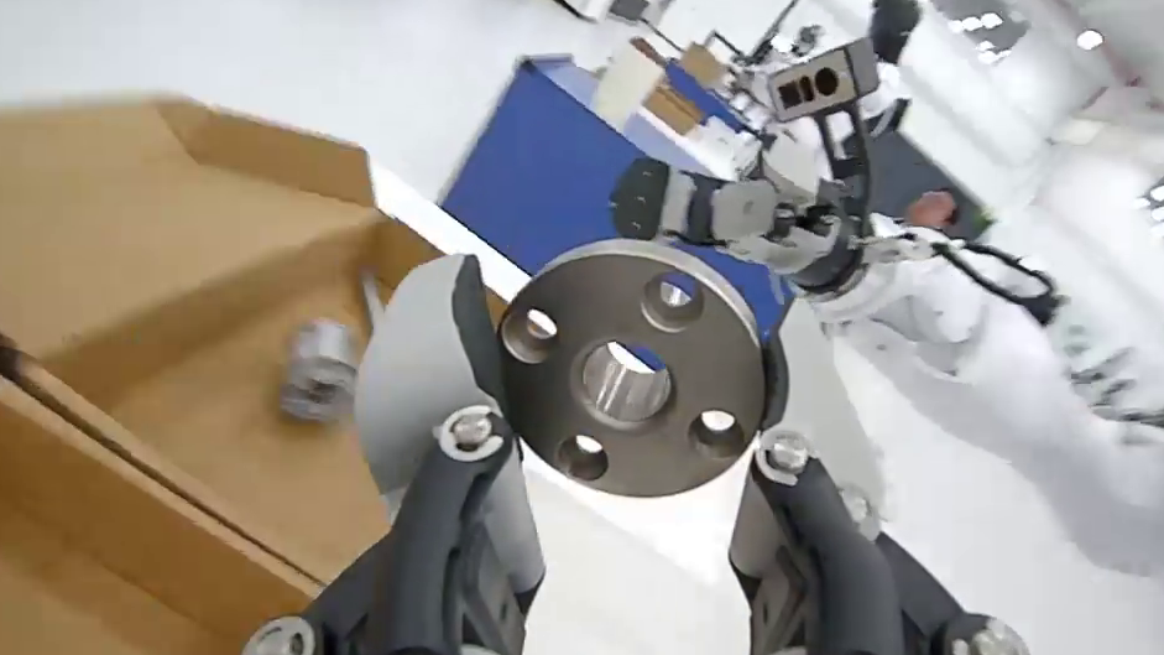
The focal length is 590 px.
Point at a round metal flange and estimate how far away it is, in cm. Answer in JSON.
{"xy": [652, 398], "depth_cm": 12.4}
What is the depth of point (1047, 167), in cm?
720.2
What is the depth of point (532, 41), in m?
5.076
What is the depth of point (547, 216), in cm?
103.9
